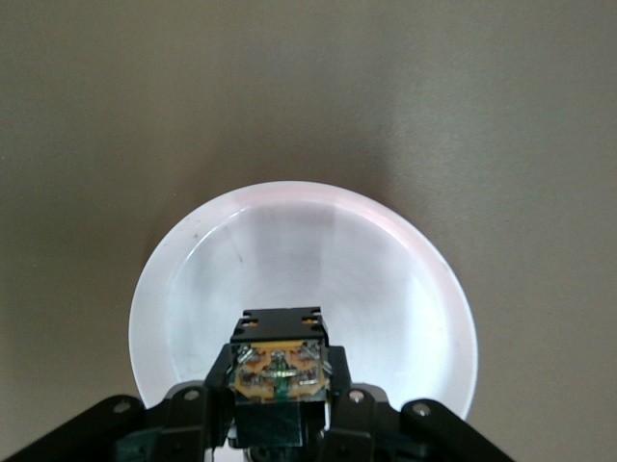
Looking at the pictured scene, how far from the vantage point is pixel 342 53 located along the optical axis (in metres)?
0.188

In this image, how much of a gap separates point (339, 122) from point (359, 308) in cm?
10.0

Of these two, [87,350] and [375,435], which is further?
[87,350]

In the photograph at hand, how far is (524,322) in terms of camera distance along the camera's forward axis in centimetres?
19.9

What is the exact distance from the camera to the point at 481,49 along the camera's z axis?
0.592 ft

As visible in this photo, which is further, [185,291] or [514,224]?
[185,291]

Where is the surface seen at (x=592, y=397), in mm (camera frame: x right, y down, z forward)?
(153, 90, 201)

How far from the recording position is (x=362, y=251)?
19.8 cm

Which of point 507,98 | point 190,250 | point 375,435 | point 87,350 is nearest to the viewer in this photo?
point 375,435

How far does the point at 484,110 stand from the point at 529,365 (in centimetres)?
13.9

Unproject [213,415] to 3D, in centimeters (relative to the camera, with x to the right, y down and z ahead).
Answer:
(-3.1, 5.9, 12.0)

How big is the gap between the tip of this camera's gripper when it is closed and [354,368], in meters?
0.062

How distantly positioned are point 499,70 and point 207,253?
0.178m

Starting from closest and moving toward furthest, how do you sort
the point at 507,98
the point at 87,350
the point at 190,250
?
the point at 507,98, the point at 190,250, the point at 87,350

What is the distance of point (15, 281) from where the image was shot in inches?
9.14

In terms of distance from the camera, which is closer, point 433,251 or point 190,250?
point 433,251

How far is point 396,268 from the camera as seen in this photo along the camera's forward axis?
0.197 meters

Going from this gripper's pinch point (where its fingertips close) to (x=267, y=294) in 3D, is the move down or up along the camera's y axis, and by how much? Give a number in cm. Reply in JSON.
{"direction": "up", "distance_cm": 2.5}

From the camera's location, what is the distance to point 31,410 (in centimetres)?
24.6

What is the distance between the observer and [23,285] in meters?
0.232

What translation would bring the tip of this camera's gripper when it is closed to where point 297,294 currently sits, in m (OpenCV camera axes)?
(0.003, -0.026, 0.044)

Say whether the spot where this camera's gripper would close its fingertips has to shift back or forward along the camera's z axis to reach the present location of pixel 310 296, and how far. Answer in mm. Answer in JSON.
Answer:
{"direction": "forward", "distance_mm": 44}

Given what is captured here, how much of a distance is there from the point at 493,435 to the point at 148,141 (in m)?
0.257

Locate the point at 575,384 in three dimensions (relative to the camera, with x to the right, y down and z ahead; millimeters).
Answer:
(144, 83, 201)

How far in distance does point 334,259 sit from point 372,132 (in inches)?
2.75

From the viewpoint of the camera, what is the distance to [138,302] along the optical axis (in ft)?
0.678

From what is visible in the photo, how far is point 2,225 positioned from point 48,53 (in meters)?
0.107
